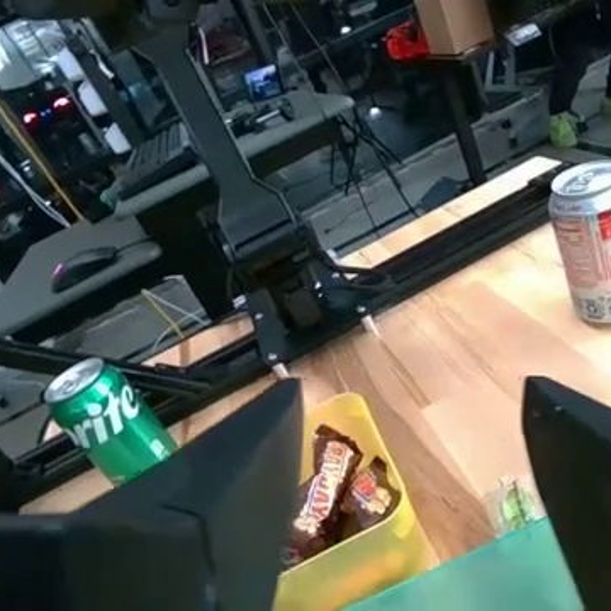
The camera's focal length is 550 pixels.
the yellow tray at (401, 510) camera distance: 12.2 inches
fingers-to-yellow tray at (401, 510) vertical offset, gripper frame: 6.4 inches down
